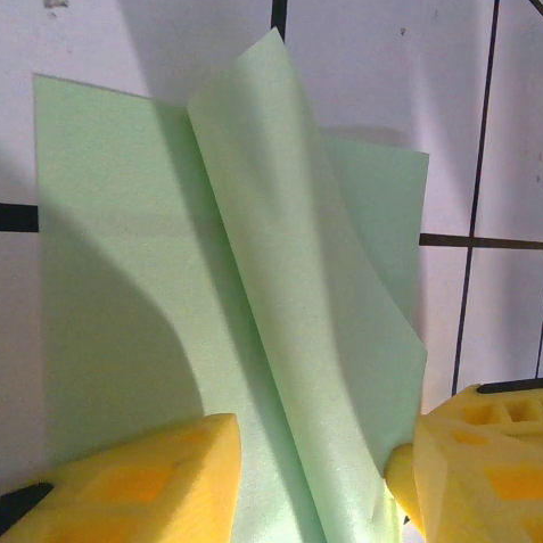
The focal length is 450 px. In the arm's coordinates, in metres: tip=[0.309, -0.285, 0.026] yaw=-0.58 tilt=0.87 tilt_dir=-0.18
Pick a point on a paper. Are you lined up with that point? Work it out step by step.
Paper: at (156, 338)
Where the gripper would land if it went straight down: (282, 416)
Offset right in the picture ≈ -0.026 m
Offset up in the picture ≈ 0.024 m
Picture right, in the arm's axes = (cos(yaw), sin(yaw)) = (cos(-0.58), sin(-0.58)) = (0.836, -0.548)
Picture up, in the arm's axes = (-sin(yaw), cos(yaw)) = (0.548, 0.836)
Move = offset right × picture right + offset up × picture up = -0.026 × (0.836, -0.548) + 0.024 × (0.548, 0.836) = (-0.009, 0.034) m
Target = tip + move = (0.309, -0.285) + (-0.009, 0.034) = (0.300, -0.251) m
Length of the move = √((-0.009)² + 0.034²) = 0.035 m
Lined up (within 0.02 m)? 0.035 ≥ 0.02, so no
